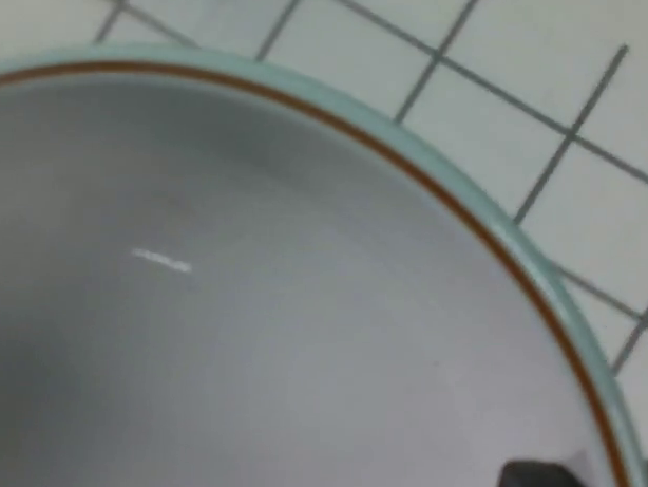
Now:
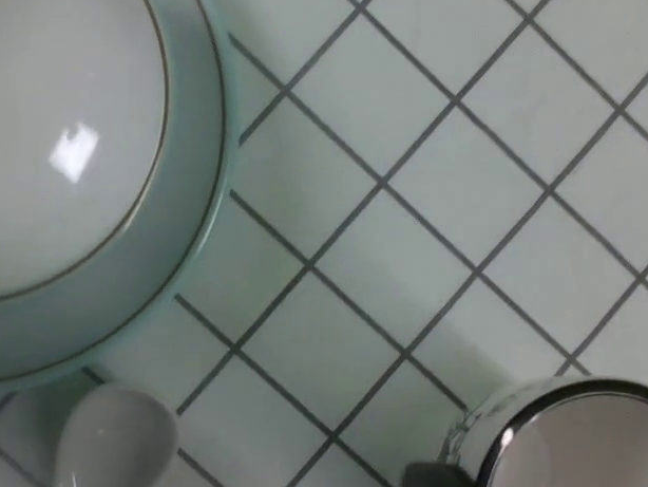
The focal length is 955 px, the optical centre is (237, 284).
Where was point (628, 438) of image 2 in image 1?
out of view
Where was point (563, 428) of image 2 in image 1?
out of view
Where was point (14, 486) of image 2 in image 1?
out of view
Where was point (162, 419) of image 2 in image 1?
out of view
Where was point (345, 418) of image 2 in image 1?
out of view
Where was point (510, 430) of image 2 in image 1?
out of view
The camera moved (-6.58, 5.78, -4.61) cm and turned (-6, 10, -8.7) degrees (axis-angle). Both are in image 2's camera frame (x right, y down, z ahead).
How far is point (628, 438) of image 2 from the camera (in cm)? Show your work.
Match in image 1: out of view, so can't triangulate
Estimated depth ≈ 29.0 cm
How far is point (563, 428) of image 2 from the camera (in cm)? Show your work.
Match in image 1: out of view, so can't triangulate
Estimated depth ≈ 31.7 cm
